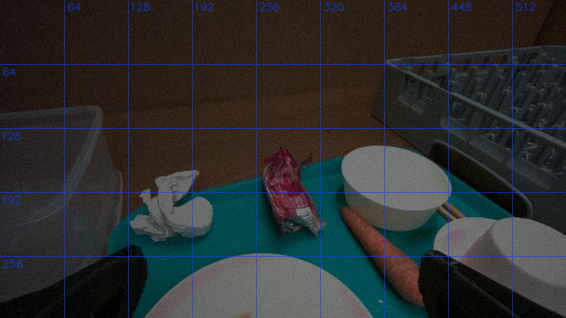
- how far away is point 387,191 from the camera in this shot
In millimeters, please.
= 346
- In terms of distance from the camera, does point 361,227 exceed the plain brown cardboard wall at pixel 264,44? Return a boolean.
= False
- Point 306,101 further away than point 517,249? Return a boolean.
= True
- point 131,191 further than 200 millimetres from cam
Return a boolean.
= True
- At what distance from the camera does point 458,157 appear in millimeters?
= 397
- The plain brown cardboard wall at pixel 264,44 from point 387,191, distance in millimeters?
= 393
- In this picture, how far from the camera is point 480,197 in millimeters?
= 346
